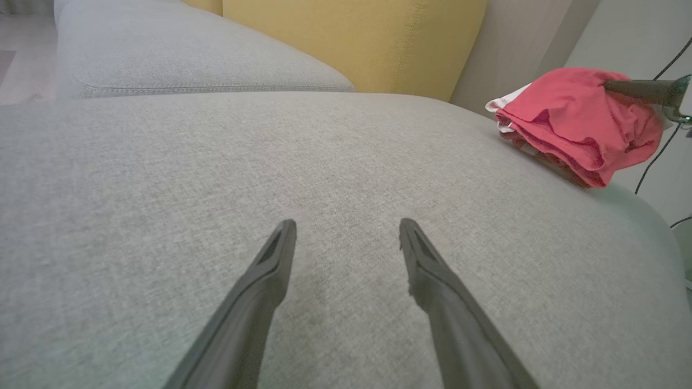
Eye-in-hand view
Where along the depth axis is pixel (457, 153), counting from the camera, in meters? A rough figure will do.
Roughly 0.26 meters

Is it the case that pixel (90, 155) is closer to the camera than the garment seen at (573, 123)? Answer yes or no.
Yes

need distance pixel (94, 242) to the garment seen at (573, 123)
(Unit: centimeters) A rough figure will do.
Roughly 40 centimeters

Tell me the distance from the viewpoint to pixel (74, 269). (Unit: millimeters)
Roughly 88 millimeters

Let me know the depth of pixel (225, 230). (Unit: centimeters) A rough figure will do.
Roughly 12 centimeters

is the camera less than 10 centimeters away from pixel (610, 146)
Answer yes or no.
No

